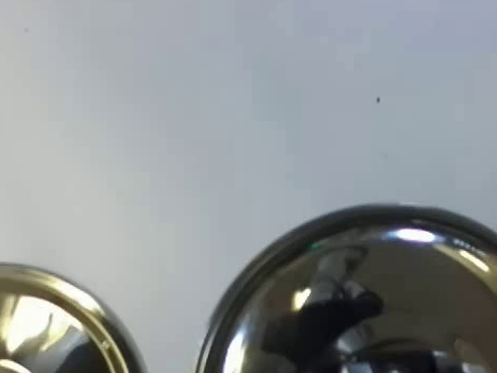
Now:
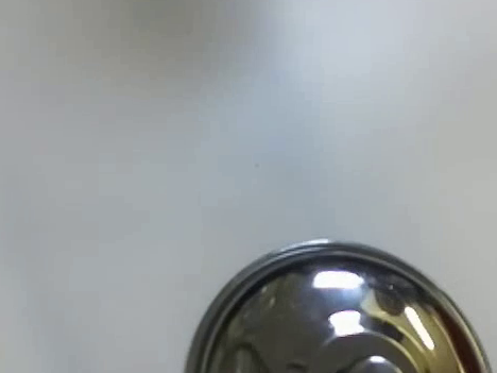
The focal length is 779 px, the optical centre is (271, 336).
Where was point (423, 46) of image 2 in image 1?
out of view
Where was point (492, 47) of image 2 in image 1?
out of view
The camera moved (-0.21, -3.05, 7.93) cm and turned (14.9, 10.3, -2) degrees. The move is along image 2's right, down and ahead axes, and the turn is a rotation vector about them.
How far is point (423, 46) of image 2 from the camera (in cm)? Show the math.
Same point in image 1: out of view, so can't triangulate
Depth ≈ 25.7 cm
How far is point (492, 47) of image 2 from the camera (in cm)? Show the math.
Same point in image 1: out of view, so can't triangulate
Depth ≈ 26.5 cm
